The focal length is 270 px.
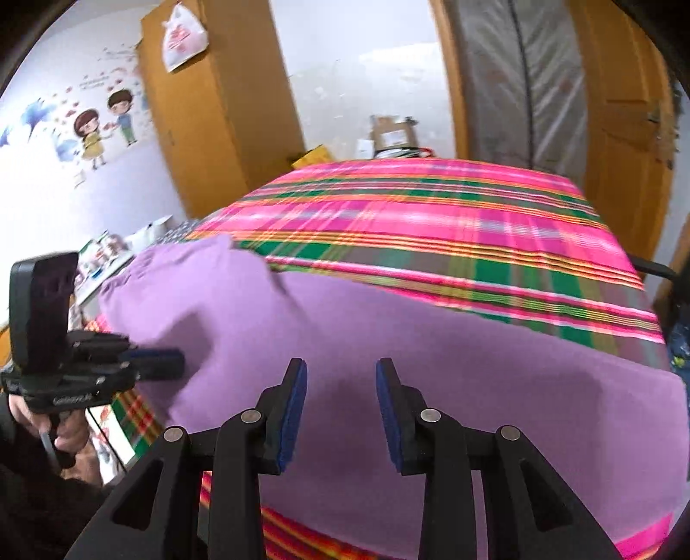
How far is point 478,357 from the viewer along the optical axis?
150 millimetres

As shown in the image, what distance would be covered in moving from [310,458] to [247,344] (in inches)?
4.10

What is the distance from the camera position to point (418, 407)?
0.084m

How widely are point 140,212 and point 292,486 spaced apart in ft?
6.453

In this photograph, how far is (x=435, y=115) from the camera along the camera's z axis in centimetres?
107.1

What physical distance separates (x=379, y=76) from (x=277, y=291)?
1.437m

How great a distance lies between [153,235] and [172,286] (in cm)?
138.7

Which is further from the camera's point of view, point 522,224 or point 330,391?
point 522,224

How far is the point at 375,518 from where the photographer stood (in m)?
0.096

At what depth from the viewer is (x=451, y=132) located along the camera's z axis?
109.8 cm

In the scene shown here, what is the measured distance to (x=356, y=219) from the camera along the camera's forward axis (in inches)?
14.10

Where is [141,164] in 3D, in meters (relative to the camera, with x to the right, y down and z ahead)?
(-1.383, -0.904, 1.259)

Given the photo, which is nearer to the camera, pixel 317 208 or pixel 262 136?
pixel 317 208

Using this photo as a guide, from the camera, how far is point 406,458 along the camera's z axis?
0.208 feet

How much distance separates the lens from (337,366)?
0.550 ft

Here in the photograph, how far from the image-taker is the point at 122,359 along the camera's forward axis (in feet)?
0.479

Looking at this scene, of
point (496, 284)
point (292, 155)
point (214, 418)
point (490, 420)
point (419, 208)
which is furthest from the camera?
point (292, 155)

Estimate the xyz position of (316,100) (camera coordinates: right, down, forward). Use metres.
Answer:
(-0.168, -1.190, 1.289)

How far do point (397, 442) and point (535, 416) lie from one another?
0.102 metres

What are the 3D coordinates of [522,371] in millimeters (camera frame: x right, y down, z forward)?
(111, 47, 134)

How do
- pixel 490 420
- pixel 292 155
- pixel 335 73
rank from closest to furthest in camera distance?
pixel 490 420 < pixel 335 73 < pixel 292 155

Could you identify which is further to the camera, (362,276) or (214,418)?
(362,276)

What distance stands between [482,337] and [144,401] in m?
0.282
